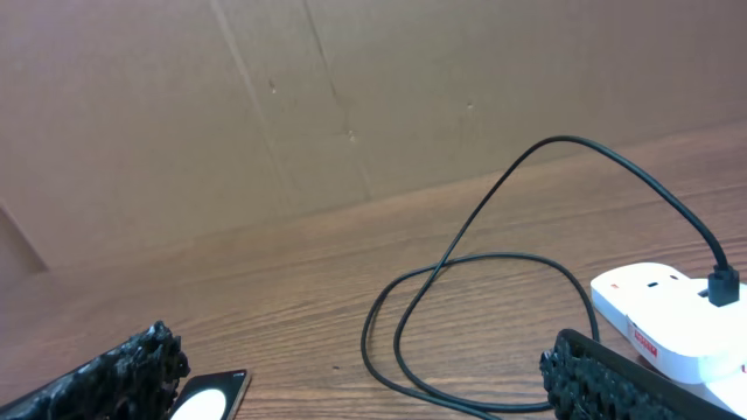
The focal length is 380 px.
Vertical misalignment, gripper frame, to the phone at x=211, y=396: how much and which way?
=> down: 23.5 centimetres
Depth of the white adapter at x=683, y=331 from the viewer?
=> 21.5 centimetres
Along the gripper's forward direction, how far do the fingertips have left to the phone at x=211, y=396?
=> 17.4 centimetres
sideways move needed to align with the phone at x=211, y=396?
=> left: 14.9 centimetres
